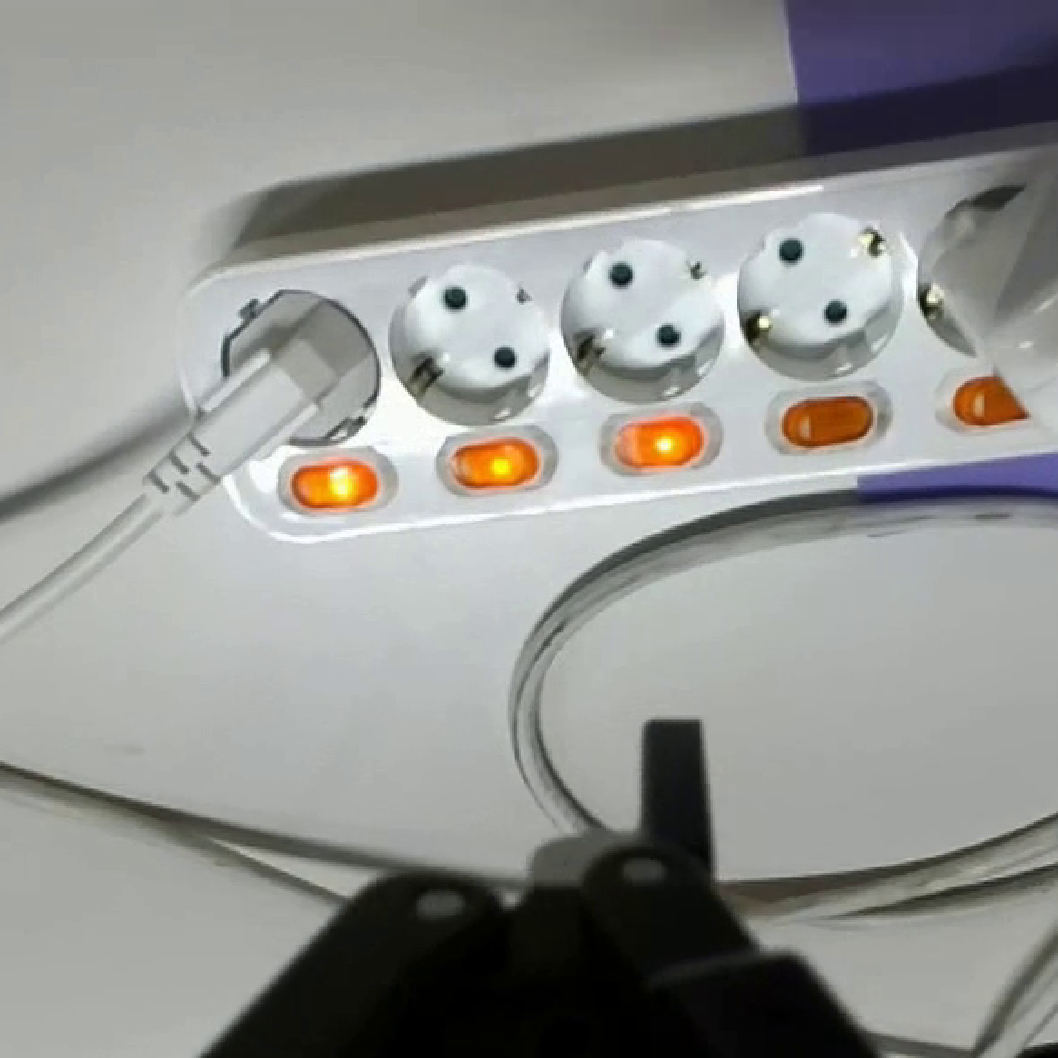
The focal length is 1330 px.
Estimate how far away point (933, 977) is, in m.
0.458
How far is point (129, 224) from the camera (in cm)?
34.5
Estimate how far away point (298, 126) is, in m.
0.333
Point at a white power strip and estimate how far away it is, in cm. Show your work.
Pixel: (670, 338)
Endpoints: (845, 157), (882, 471)
Size in the image = √((882 − 845)² + (471 − 157)²) = 316 px
Actual size ≈ 7.5 cm
Depth = focal length × actual size ÷ size in the image = 1330 × 7.5 ÷ 316 = 31.6 cm
